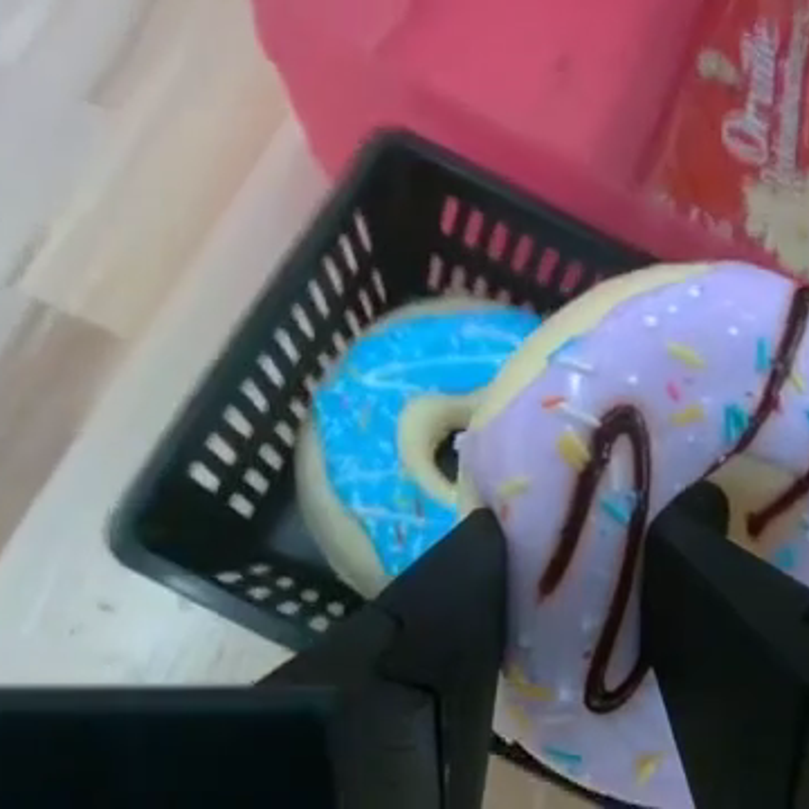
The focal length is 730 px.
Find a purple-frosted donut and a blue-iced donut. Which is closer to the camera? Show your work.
Purple-frosted donut: at (708, 369), depth ≈ 9.7 cm
Blue-iced donut: at (394, 405), depth ≈ 17.4 cm
Comparison: 9.7 < 17.4
Closer: purple-frosted donut
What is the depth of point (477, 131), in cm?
16.8
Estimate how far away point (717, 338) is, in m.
0.098
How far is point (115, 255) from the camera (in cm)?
20.8
